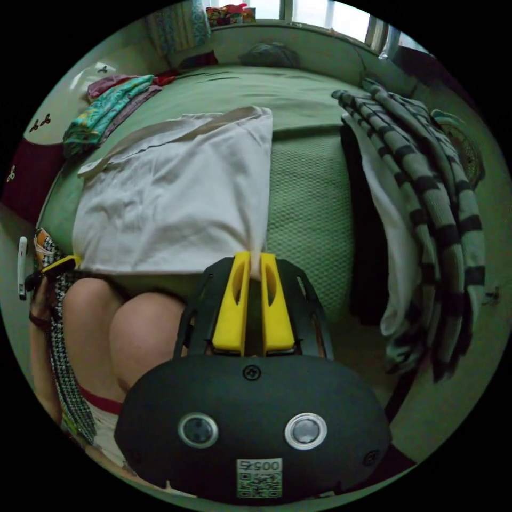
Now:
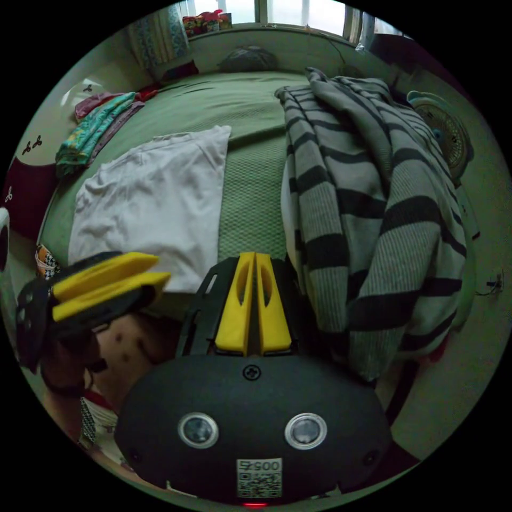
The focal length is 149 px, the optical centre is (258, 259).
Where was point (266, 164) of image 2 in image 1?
[317, 159]
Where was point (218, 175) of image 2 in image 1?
[266, 158]
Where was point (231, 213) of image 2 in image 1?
[286, 205]
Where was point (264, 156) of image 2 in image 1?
[313, 151]
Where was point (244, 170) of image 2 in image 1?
[295, 162]
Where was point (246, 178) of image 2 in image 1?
[298, 171]
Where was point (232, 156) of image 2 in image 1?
[280, 144]
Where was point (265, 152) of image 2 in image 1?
[314, 148]
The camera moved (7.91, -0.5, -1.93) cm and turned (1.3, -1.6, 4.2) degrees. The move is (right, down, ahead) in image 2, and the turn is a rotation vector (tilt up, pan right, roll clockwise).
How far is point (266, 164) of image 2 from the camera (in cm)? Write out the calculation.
Match in image 1: (317, 159)
Lens distortion: too large to triangulate
Depth ≈ 23.1 cm
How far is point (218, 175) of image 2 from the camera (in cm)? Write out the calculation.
Match in image 1: (266, 158)
Lens distortion: too large to triangulate
Depth ≈ 23.0 cm
